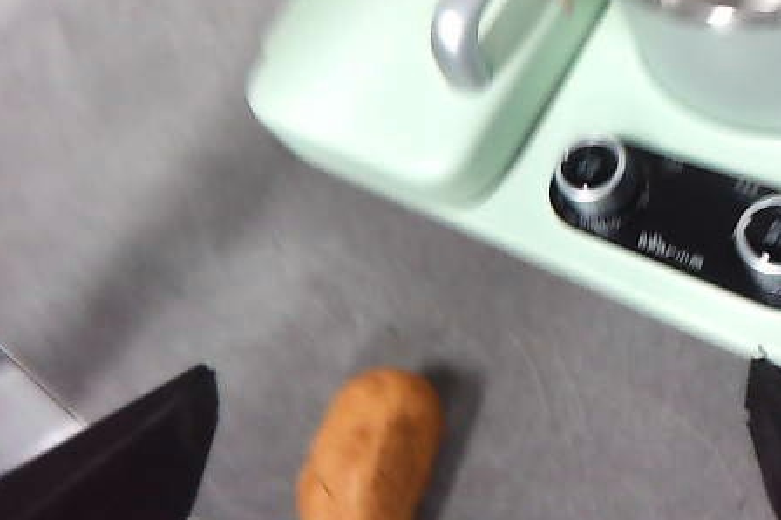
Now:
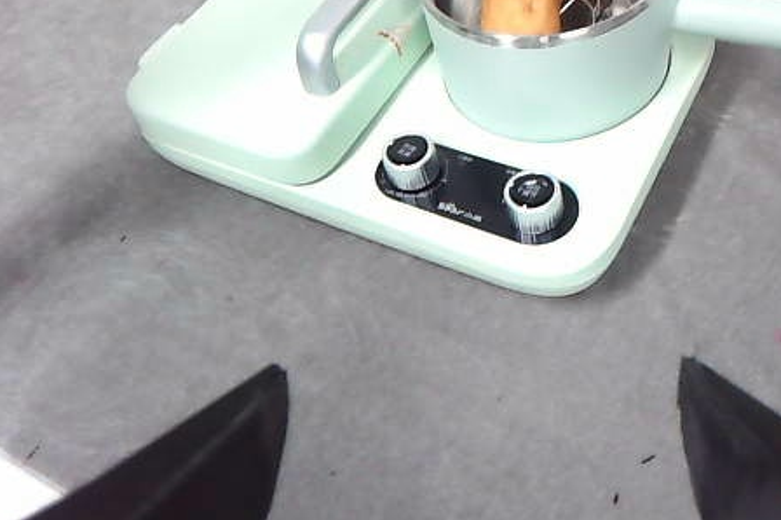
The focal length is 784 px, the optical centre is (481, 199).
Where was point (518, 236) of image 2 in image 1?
[762, 295]
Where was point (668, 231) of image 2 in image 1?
out of view
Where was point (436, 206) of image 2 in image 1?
[636, 241]
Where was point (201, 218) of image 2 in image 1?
[356, 225]
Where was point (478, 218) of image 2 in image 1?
[698, 262]
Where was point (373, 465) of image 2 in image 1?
out of view
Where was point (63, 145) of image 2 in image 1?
[212, 133]
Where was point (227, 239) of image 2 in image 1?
[386, 254]
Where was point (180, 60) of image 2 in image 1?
[305, 44]
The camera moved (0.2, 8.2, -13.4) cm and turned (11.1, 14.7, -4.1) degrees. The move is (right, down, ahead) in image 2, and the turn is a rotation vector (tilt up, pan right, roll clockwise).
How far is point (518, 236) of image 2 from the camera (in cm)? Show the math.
In image 1: (762, 295)
Lens distortion: small
Corrected for the turn = (762, 295) rotated by (-11.1, -14.7, 4.1) degrees = (544, 458)
Parallax in y = 458 − 236 = 222 px
Pixels from centre = 458 − 199 = 259 px
Depth = (focal length × move down − pixels from centre × move ahead) / parallax = (784 × 8.2 − 259 × (-13.4)) / 222 = (6428.8 − (-3470.6)) / 222 = 9899.4 / 222 = 44.6 cm
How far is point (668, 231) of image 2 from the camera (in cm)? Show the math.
In image 1: out of view, so can't triangulate
Estimated depth ≈ 50.4 cm
